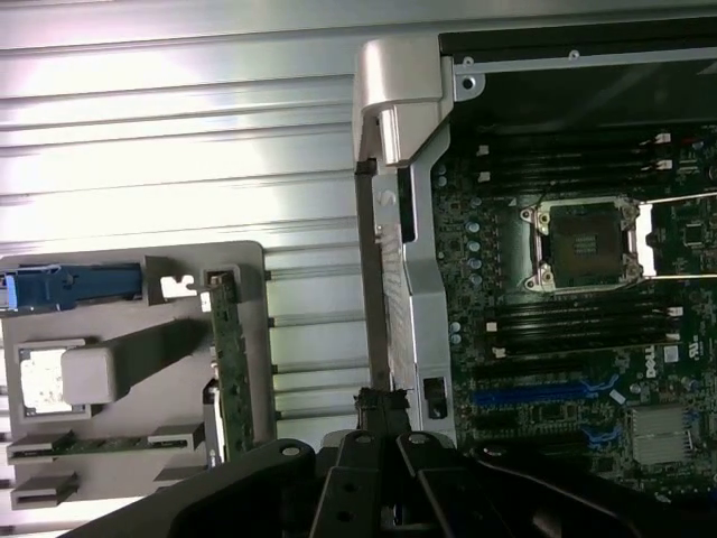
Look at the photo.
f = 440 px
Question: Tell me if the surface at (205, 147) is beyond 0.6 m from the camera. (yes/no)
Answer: No.

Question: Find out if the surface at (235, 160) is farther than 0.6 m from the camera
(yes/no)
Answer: No.

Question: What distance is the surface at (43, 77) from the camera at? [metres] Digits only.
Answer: 0.363

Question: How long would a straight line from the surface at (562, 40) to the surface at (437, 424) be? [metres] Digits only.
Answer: 0.187

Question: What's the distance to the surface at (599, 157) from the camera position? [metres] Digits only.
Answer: 0.350

